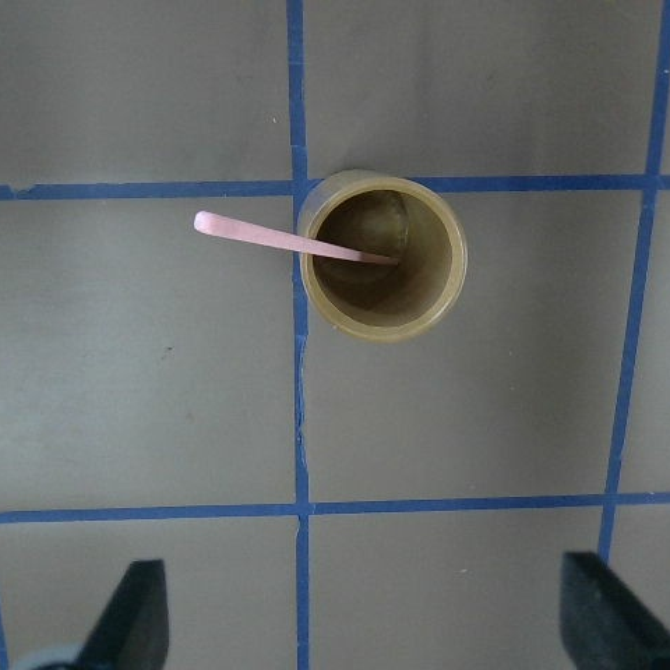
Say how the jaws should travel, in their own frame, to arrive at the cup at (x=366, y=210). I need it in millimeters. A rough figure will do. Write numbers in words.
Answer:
twenty-three millimetres right, one hundred nine millimetres up, two hundred seventy-six millimetres forward
